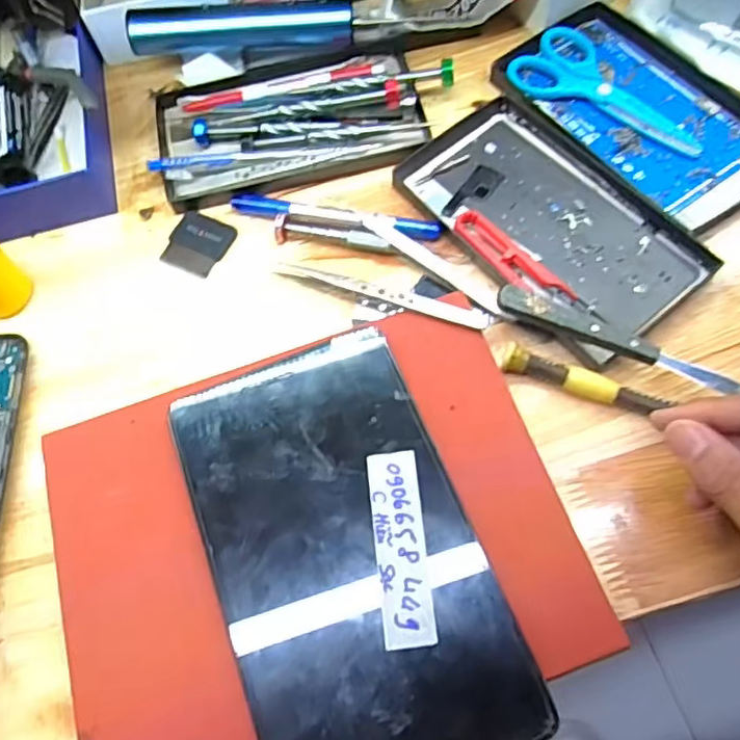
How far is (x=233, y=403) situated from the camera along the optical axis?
1.104ft

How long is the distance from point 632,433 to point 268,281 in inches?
8.73

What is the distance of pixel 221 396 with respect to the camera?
33.9 centimetres

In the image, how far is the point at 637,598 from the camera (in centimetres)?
30.5

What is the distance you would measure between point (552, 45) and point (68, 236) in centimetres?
34.6

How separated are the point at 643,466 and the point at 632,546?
0.136 feet

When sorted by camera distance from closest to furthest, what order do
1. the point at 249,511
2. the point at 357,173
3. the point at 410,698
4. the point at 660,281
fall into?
the point at 410,698
the point at 249,511
the point at 660,281
the point at 357,173

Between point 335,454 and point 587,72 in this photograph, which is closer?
point 335,454

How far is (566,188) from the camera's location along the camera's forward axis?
389 millimetres

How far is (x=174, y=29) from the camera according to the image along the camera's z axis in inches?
16.26

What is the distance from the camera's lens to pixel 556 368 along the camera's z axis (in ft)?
1.115

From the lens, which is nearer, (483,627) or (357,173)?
(483,627)

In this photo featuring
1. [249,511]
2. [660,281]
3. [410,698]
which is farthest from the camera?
[660,281]

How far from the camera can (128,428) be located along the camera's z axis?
344 mm

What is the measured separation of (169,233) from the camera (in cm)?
40.0

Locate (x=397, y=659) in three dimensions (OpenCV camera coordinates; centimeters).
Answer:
(1.2, 12.9, 28.8)

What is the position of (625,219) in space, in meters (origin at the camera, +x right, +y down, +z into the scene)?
(0.152, -0.090, 0.380)

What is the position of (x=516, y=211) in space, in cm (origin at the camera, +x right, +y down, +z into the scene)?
(8.9, -9.7, 38.6)

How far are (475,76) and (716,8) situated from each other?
0.154m

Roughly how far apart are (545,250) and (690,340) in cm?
9.3

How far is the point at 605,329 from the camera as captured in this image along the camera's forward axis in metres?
0.331

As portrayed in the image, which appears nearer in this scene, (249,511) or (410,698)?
(410,698)

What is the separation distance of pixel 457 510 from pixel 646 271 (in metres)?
0.178
